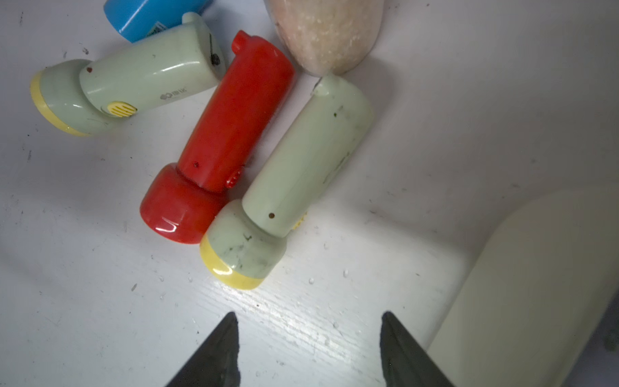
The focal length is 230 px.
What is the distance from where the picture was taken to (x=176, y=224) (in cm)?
13.5

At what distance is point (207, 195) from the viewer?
138 mm

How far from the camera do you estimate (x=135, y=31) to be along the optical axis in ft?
0.482

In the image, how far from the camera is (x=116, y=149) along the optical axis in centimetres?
18.9

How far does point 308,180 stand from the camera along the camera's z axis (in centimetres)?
12.2

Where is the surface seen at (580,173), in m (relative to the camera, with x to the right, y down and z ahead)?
(0.146, -0.010, 0.123)

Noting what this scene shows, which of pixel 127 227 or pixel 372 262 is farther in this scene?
pixel 127 227

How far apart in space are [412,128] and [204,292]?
18.4 centimetres

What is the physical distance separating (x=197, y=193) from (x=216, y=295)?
83 millimetres

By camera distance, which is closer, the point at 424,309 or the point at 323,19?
the point at 323,19

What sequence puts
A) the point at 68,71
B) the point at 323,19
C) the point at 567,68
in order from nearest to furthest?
1. the point at 323,19
2. the point at 567,68
3. the point at 68,71

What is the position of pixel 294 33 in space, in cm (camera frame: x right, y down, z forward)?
(-0.7, -7.4, 11.3)

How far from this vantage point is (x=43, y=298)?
0.217 metres

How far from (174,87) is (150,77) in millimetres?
14

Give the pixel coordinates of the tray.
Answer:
[514,291]

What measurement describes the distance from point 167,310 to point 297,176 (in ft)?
0.526

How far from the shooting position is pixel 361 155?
147 mm

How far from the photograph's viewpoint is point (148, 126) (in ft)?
0.595
